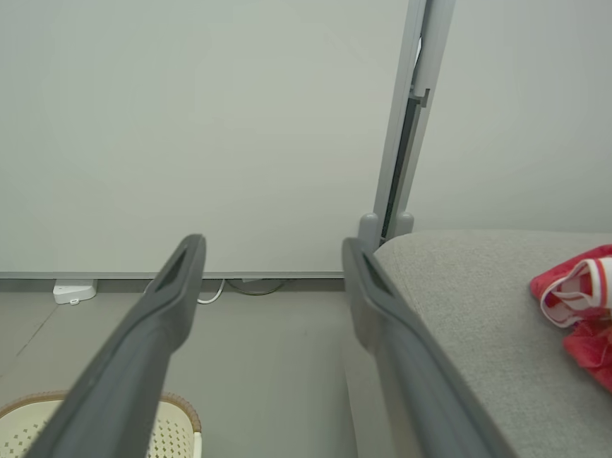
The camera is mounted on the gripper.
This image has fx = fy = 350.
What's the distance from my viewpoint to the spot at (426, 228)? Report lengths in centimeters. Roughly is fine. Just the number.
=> 80
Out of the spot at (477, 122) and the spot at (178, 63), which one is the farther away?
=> spot at (477, 122)
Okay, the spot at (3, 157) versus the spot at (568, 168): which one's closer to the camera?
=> spot at (3, 157)
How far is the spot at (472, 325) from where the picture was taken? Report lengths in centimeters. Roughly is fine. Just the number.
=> 34
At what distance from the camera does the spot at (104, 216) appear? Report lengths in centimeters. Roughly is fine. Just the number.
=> 70
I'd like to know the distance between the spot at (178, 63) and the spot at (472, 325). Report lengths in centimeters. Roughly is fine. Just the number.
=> 58
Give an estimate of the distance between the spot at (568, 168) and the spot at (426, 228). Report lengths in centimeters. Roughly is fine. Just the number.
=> 31
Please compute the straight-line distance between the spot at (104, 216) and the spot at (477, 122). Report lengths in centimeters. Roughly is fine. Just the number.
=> 78
